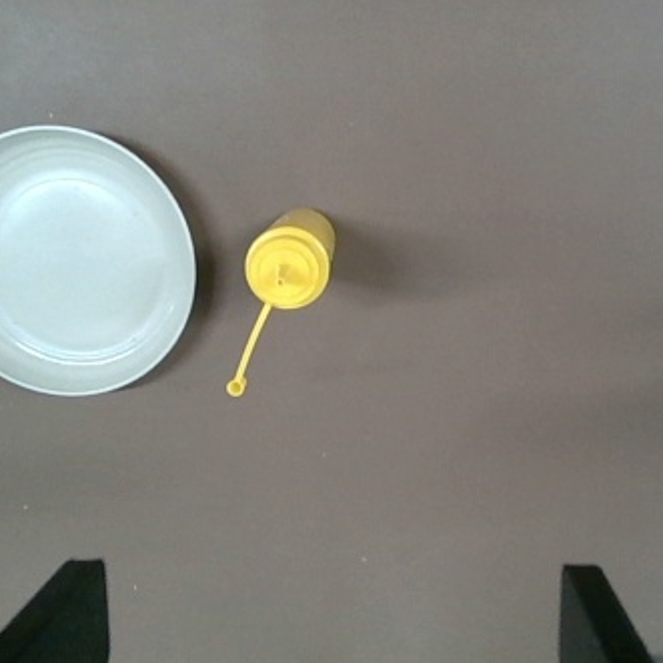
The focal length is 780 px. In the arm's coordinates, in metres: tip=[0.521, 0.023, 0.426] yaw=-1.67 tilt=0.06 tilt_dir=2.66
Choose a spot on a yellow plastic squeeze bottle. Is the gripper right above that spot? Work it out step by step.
Yellow plastic squeeze bottle: at (291, 257)
Spot straight below the gripper: (385, 280)
Gap right in the image ≈ -0.048 m
Gap up in the image ≈ 0.036 m
Image right, in the arm's axes = (cos(yaw), sin(yaw)) = (cos(-1.67), sin(-1.67)) = (-0.099, -0.995)
Image up, in the arm's axes = (-sin(yaw), cos(yaw)) = (0.995, -0.099)
Move = gap right × image right + gap up × image up = -0.048 × (-0.099, -0.995) + 0.036 × (0.995, -0.099) = (0.041, 0.044) m
Target = tip + move = (0.521, 0.023) + (0.041, 0.044) = (0.562, 0.067) m
Length of the move = √(0.041² + 0.044²) = 0.060 m
Lined up (within 0.02 m)? 0.060 ≥ 0.02, so no
